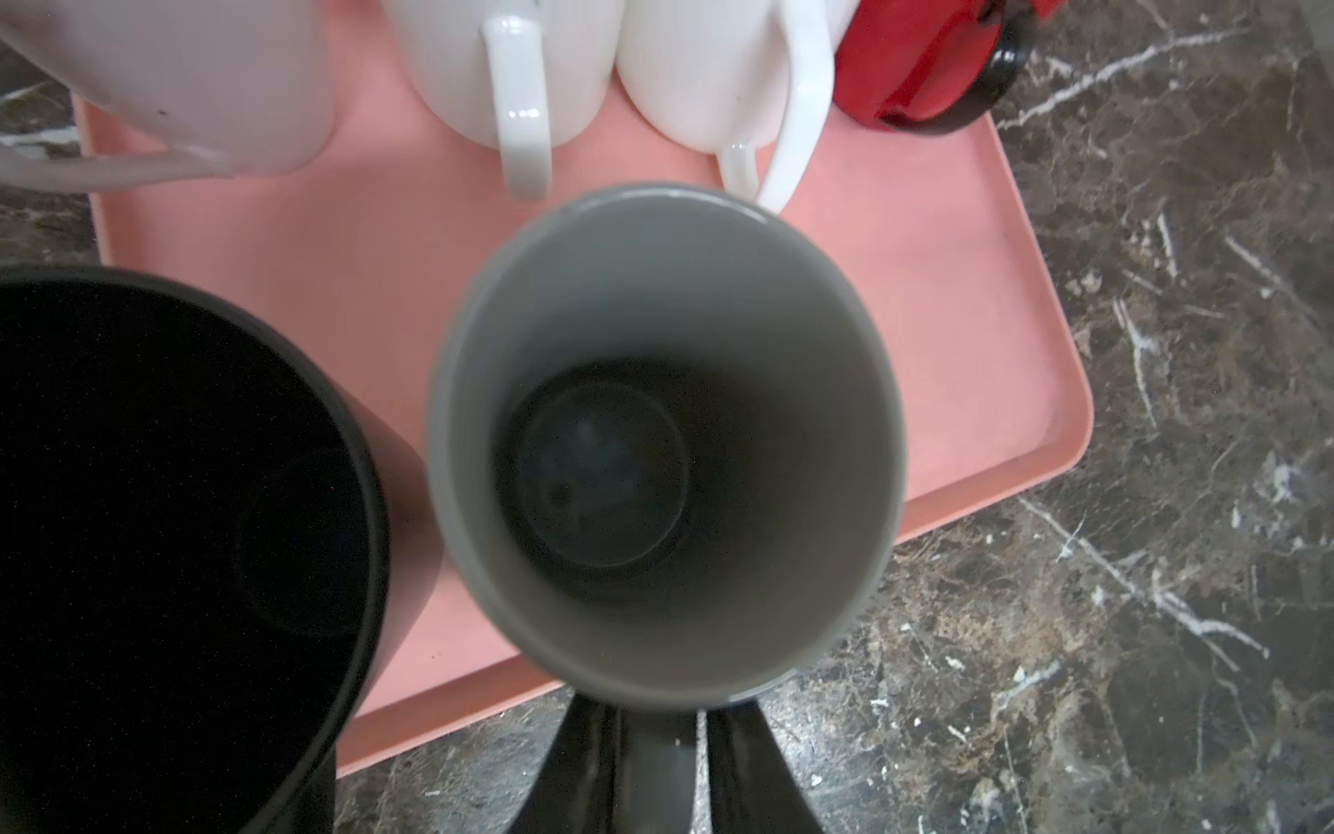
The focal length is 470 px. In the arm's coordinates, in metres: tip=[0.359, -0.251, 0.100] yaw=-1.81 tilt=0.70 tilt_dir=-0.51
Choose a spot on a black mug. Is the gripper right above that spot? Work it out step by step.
Black mug: at (144, 506)
Spot straight below the gripper: (657, 687)
Error right in the image ~ -0.124 m
Error up in the image ~ 0.036 m
Image right, in the arm's axes = (cos(yaw), sin(yaw)) = (cos(-1.81), sin(-1.81)) = (-0.237, -0.972)
Image up, in the arm's axes = (-sin(yaw), cos(yaw)) = (0.972, -0.237)
Move = error right * image right + error up * image up = -0.124 * (-0.237, -0.972) + 0.036 * (0.972, -0.237) = (0.064, 0.112) m
New position = tip + move = (0.359, -0.251) + (0.064, 0.112) = (0.423, -0.139) m
Length of the move = sqrt(0.064**2 + 0.112**2) = 0.129 m
Lined up (within 0.02 m)? 0.129 >= 0.02, so no
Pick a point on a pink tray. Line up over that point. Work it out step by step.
Pink tray: at (975, 362)
Spot straight below the gripper: (657, 687)
Error right in the image ~ 0.181 m
Error up in the image ~ 0.103 m
Image right, in the arm's axes = (cos(yaw), sin(yaw)) = (cos(-1.81), sin(-1.81)) = (-0.237, -0.972)
Image up, in the arm's axes = (-sin(yaw), cos(yaw)) = (0.972, -0.237)
Move = error right * image right + error up * image up = 0.181 * (-0.237, -0.972) + 0.103 * (0.972, -0.237) = (0.057, -0.200) m
New position = tip + move = (0.359, -0.251) + (0.057, -0.200) = (0.416, -0.451) m
Length of the move = sqrt(0.057**2 + (-0.200)**2) = 0.208 m
Lined up already (within 0.02 m)? 0.208 >= 0.02, so no
